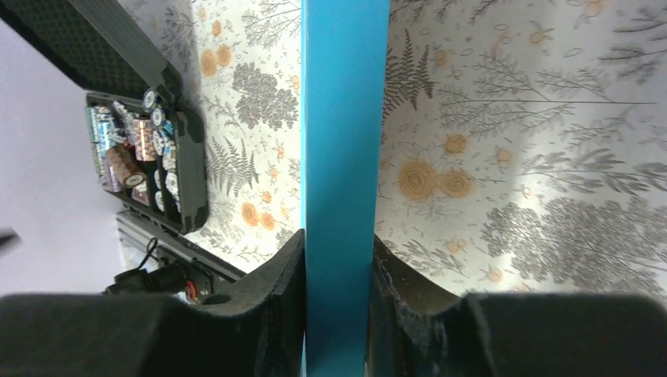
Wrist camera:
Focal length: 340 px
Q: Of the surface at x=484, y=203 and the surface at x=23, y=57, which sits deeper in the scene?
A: The more distant is the surface at x=23, y=57.
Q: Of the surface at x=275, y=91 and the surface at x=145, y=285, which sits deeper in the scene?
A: The more distant is the surface at x=145, y=285.
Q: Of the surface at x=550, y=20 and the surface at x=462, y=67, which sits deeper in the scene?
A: The more distant is the surface at x=462, y=67.
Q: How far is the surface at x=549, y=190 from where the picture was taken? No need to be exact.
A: Approximately 29 centimeters.
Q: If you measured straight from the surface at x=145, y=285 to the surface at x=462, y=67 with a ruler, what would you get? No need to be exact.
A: Best guess: 62 centimeters.
